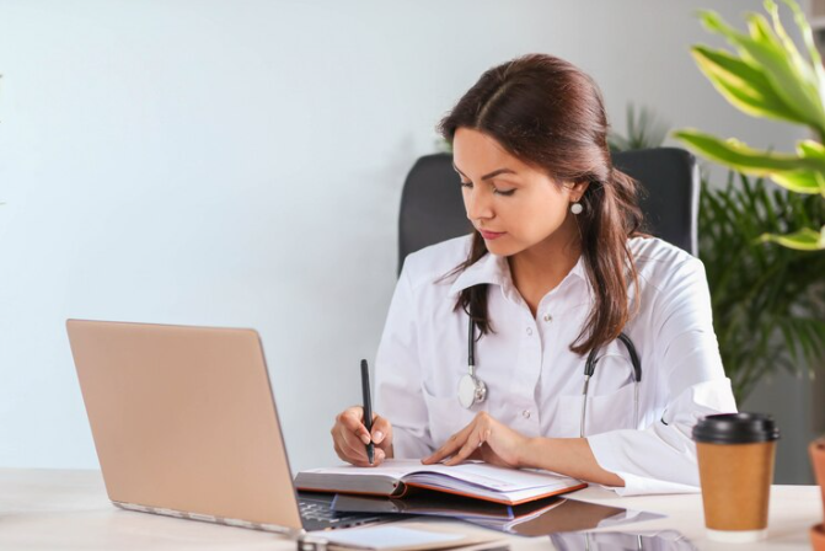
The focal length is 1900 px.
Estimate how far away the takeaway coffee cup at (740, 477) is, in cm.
188.2
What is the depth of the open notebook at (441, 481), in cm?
213.9
